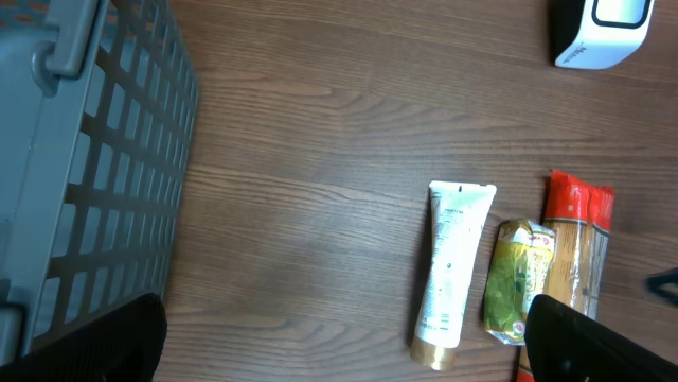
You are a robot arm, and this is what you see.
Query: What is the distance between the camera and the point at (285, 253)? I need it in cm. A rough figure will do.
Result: Around 40 cm.
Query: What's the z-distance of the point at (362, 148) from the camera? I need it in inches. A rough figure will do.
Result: Around 17 in.
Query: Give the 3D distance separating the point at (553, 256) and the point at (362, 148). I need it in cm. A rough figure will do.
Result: Around 26 cm.
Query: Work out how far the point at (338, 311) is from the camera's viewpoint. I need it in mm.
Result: Around 400 mm.
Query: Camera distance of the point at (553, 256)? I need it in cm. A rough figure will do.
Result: Around 39 cm.
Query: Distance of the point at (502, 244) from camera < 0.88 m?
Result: Yes.
